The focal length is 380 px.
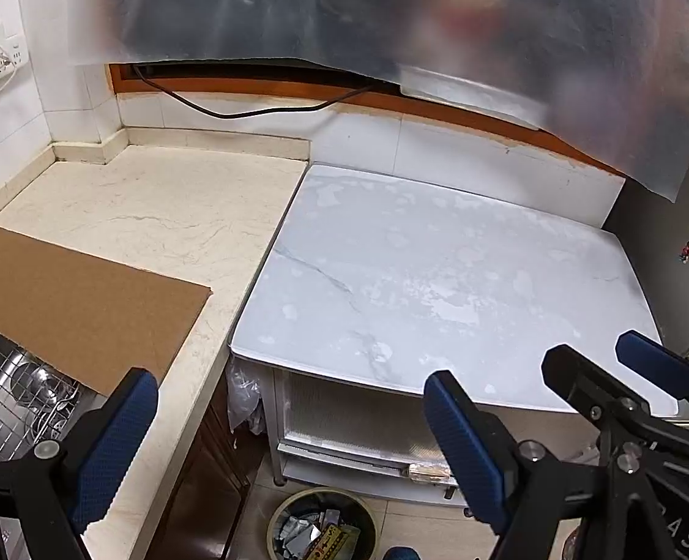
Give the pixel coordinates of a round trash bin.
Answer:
[273,537]

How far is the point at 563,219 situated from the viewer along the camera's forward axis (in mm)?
671

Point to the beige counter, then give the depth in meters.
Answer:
[156, 212], 0.534 meters

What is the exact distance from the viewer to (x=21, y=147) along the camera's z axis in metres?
0.53

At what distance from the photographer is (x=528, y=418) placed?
414 millimetres

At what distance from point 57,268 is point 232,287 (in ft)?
0.85

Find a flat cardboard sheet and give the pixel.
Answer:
(70, 303)

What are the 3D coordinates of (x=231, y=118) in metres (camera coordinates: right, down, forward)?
(-0.198, -0.293, 0.617)

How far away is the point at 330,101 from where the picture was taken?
0.55 m

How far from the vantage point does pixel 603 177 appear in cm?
59.1

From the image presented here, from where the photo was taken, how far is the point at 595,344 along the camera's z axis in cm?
46.4

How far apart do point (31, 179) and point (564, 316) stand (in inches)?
39.87

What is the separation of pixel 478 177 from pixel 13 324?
0.77 metres

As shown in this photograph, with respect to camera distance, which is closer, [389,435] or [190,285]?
[190,285]

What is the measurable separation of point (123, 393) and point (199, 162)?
637 millimetres

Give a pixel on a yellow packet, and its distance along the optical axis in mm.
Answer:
(327,548), 767 mm

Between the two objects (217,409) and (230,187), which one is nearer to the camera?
(217,409)

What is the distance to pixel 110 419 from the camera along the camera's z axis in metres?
0.08

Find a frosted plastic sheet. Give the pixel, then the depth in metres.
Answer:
(394,3), 0.420 metres

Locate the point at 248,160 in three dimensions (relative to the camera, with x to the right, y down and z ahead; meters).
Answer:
(-0.174, -0.221, 0.654)

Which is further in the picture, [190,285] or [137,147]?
[137,147]

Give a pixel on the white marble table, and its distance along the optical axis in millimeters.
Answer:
(456,279), 515 millimeters

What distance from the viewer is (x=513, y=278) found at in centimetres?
53.3
